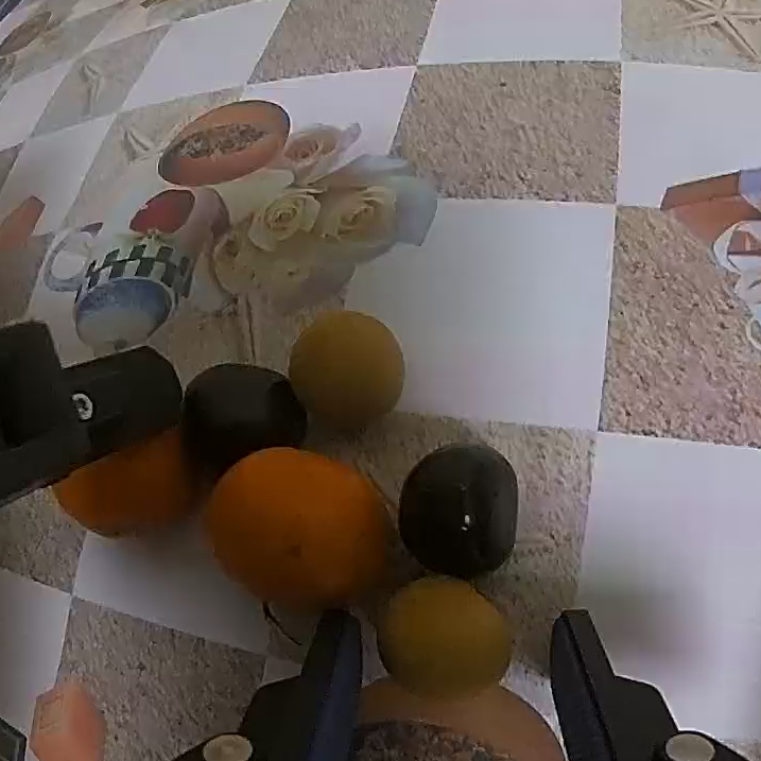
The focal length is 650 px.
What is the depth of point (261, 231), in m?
0.17
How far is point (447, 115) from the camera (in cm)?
17.4
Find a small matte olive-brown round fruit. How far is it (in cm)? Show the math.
Position in the image: (445, 635)
Opposite edges: (378, 637), (511, 637)
Size in the image = 511 - 378 = 133 px
Actual size ~ 2.4 cm
Depth = focal length * actual size / size in the image = 650 * 2.4 / 133 = 11.7 cm
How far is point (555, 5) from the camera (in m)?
0.18
